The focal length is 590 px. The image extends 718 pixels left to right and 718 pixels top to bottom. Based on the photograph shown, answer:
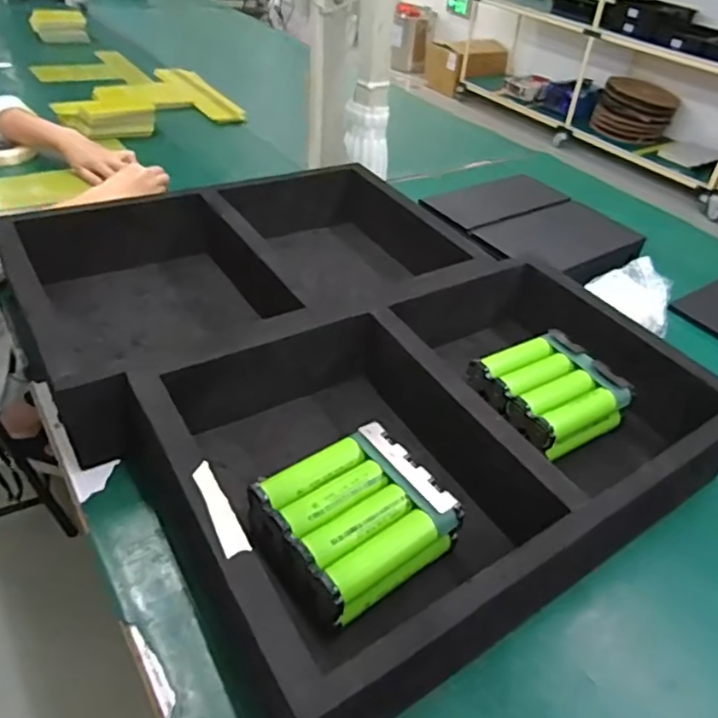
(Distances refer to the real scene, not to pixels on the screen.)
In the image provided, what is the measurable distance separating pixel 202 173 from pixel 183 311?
0.591 m

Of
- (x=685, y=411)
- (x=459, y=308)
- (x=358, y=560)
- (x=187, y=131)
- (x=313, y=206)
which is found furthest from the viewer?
(x=187, y=131)

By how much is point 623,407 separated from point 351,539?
0.369 metres

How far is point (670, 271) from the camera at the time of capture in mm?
1058

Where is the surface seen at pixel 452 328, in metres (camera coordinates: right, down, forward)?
(0.131, -0.043, 0.804)

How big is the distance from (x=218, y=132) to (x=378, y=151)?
1.970ft

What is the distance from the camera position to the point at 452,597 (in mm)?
433

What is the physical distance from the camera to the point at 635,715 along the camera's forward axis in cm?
48.3

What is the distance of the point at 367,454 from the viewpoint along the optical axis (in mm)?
570

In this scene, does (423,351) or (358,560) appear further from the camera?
(423,351)

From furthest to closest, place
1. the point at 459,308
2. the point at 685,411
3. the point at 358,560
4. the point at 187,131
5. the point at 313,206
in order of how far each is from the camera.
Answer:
the point at 187,131 > the point at 313,206 > the point at 459,308 > the point at 685,411 > the point at 358,560

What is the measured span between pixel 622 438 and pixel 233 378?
45.7 centimetres

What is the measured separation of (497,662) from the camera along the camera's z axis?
507mm

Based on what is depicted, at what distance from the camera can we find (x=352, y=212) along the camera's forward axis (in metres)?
1.033

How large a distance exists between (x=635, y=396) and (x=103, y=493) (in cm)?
58.8

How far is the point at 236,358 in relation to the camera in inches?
25.71

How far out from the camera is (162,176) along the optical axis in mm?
1099

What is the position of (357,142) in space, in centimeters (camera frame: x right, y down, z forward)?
(0.2, -37.8, 102.5)

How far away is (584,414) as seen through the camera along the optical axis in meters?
0.644

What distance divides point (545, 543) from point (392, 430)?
0.260 metres

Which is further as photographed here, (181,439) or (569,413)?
(569,413)

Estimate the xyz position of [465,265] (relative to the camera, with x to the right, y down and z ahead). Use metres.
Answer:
(0.151, -0.129, 0.806)

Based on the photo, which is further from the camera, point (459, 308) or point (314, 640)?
point (459, 308)
